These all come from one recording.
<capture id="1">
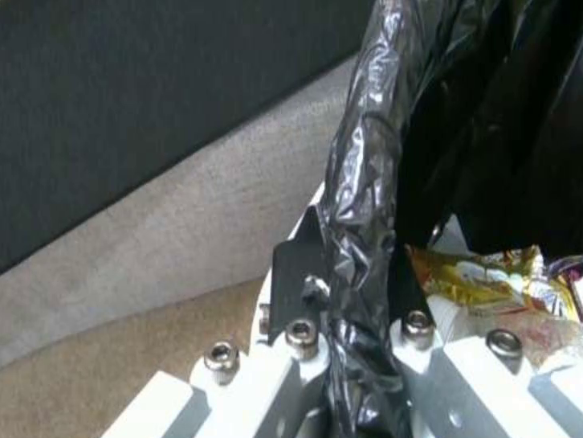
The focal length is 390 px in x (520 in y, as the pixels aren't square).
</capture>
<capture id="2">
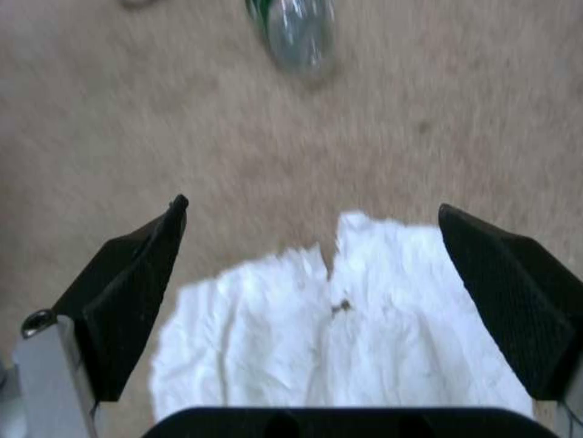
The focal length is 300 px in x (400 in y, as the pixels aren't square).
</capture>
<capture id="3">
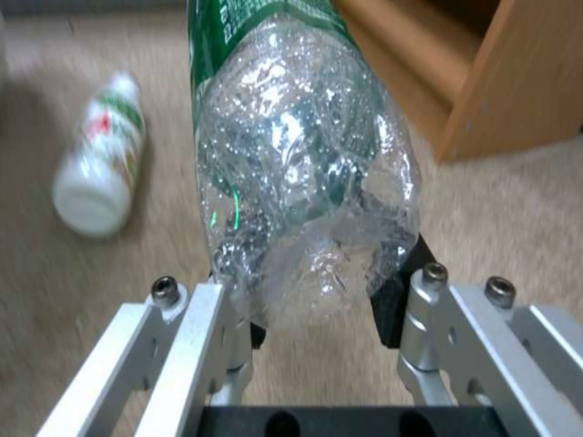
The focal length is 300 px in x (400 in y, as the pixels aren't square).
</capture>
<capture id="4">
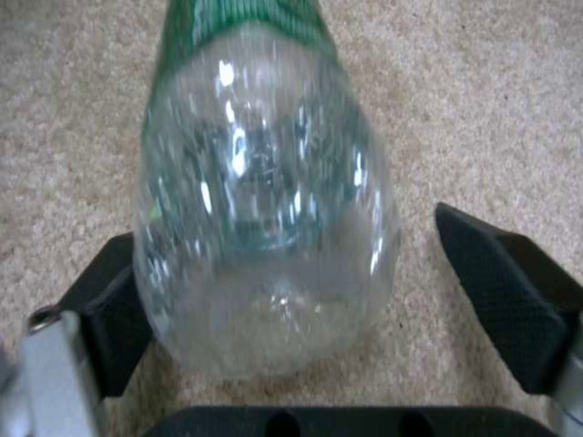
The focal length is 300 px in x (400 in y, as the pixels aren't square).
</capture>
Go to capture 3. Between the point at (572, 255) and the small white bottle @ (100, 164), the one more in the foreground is the small white bottle @ (100, 164).
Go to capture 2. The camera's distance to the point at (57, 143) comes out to 7.8 in.
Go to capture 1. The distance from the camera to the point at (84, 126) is 9.6 in.
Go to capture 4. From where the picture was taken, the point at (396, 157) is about 6.0 in away.
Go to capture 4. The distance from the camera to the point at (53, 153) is 5.4 in.
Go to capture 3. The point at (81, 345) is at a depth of 7.5 in.
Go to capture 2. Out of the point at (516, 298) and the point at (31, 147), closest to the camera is the point at (516, 298).
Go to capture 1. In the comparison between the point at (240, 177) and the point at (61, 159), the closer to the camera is the point at (61, 159).
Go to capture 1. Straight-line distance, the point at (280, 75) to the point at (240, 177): 2.7 in.
